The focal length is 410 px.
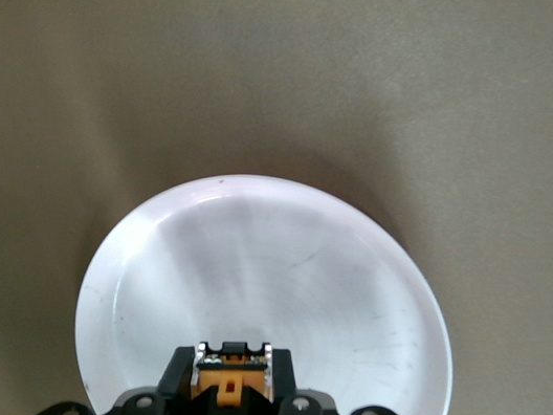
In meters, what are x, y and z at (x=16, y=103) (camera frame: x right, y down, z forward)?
(-0.138, -0.055, 0.211)

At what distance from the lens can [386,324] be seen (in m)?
0.194

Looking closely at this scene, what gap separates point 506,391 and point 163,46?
0.233 meters

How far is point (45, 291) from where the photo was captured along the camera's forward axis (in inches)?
8.94

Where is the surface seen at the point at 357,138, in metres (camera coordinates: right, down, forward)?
(0.036, -0.031, 0.186)

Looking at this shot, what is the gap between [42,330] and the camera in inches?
9.14

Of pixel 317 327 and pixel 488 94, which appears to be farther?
pixel 317 327

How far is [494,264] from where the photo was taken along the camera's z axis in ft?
0.608

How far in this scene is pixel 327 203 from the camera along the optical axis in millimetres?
177

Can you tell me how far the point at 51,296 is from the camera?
22.7 centimetres

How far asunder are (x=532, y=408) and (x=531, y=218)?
0.093 m

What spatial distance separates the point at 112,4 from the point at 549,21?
7.48 inches

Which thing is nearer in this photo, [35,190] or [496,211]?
[496,211]

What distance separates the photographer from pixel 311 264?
0.196 meters

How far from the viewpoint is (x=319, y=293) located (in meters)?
0.198

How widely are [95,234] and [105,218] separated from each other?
0.036 ft

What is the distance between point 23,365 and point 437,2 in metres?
0.295

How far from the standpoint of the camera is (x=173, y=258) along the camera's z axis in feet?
0.675

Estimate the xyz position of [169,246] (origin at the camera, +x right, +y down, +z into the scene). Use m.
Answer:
(-0.055, 0.020, 0.204)

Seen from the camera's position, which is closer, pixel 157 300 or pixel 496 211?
pixel 496 211

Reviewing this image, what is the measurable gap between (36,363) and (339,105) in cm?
23.0
